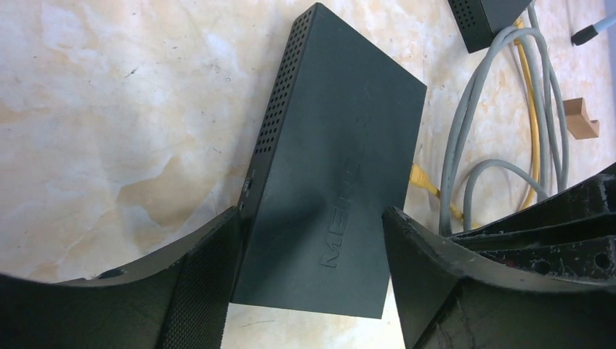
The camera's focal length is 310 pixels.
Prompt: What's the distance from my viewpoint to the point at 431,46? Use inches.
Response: approx. 10.5 inches

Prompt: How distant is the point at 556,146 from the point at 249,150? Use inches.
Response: approx. 16.5 inches

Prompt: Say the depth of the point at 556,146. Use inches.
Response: approx. 15.8 inches

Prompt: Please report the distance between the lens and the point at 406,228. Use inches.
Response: approx. 4.5 inches

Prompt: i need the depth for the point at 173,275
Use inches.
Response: approx. 3.0 inches

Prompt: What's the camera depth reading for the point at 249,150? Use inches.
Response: approx. 6.7 inches

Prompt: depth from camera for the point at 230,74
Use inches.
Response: approx. 6.5 inches

